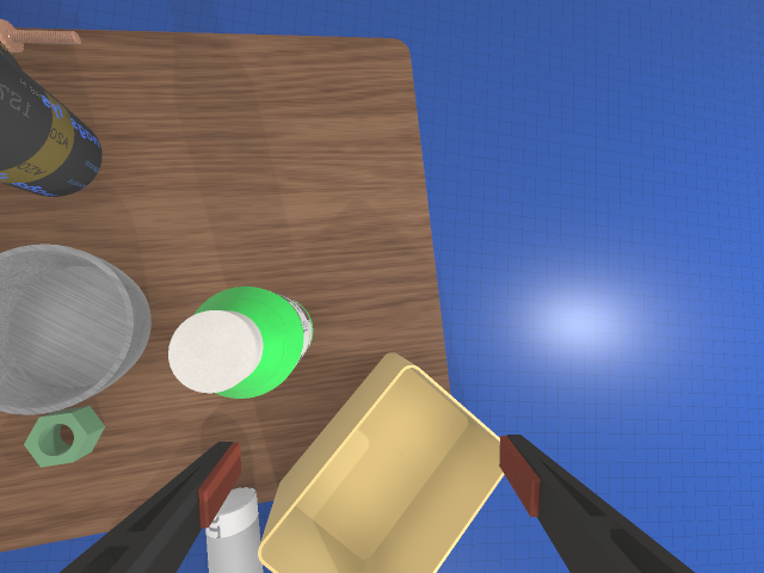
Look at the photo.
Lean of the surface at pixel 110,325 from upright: 90 deg
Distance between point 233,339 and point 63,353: 20.6 centimetres
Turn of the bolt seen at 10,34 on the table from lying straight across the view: 6 deg
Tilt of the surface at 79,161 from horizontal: 86 deg
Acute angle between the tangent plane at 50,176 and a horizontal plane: 87 deg
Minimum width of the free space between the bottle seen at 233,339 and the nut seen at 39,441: 10.8 centimetres
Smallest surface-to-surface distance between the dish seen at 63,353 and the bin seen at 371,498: 13.3 centimetres
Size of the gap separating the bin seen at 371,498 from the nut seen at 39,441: 13.1 centimetres
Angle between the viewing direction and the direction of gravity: 10 deg
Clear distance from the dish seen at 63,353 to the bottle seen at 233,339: 5.8 centimetres
